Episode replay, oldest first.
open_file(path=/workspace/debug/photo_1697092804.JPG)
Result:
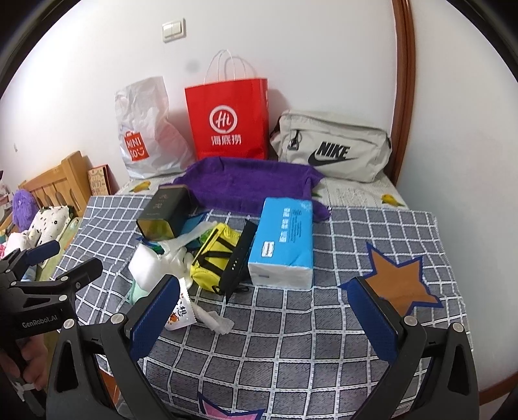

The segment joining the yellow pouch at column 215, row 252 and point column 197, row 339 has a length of 5.3 inches.
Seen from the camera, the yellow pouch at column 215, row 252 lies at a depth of 11.7 inches.
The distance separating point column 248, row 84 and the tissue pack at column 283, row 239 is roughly 17.1 inches.
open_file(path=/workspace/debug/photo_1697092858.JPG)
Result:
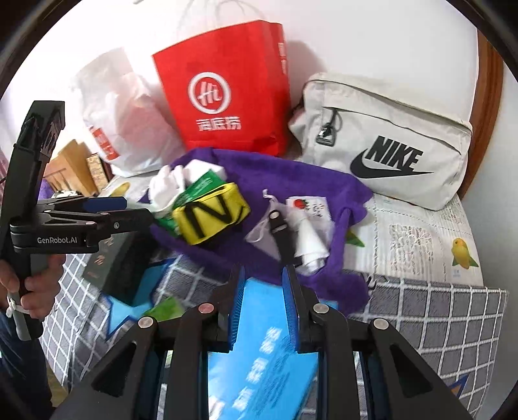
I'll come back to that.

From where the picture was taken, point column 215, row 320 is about 2.8 inches away.
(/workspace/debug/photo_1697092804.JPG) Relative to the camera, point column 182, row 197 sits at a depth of 15.3 inches.
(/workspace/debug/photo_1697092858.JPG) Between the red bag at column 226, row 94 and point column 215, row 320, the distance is 13.2 inches.
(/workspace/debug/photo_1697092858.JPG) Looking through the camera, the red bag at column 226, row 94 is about 11.3 inches away.
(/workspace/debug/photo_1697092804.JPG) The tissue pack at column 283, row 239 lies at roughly 11.2 inches from the camera.
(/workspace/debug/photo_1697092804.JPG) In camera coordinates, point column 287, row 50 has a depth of 18.3 inches.
